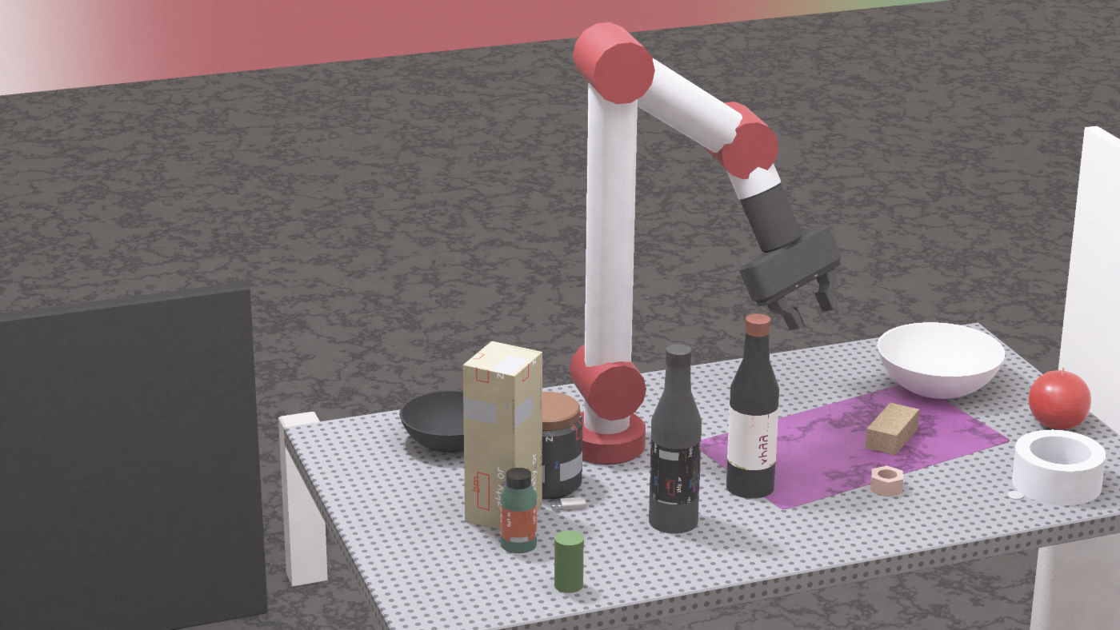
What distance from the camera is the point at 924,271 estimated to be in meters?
5.756

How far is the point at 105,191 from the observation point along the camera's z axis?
623.1 cm

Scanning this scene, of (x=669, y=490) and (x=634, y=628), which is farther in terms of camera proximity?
(x=634, y=628)

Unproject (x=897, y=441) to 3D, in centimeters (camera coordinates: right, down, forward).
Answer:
(43.3, 16.3, 287.5)

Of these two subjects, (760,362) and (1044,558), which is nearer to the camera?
(760,362)

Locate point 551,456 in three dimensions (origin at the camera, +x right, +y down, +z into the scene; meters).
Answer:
(-0.010, 0.173, 2.739)

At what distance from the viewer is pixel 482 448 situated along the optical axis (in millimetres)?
2665

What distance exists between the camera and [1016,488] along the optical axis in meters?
2.803

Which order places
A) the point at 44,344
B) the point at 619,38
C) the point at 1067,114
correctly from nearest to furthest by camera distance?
the point at 619,38
the point at 44,344
the point at 1067,114

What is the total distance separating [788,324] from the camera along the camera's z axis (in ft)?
9.500

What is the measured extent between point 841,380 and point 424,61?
4.413 meters

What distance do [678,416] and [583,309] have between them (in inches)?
113.76

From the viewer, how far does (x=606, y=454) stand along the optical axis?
2.843 meters

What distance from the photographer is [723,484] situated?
9.217 ft

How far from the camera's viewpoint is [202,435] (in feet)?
13.255

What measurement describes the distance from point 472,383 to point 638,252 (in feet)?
10.653

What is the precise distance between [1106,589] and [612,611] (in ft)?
3.523
